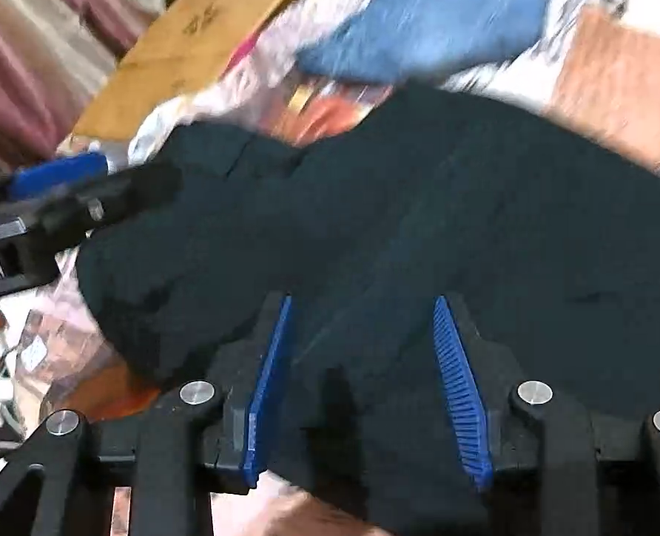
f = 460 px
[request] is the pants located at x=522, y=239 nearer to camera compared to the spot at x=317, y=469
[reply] No
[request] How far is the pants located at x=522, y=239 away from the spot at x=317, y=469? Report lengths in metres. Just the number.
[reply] 0.128
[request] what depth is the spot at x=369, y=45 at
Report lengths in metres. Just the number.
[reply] 0.406
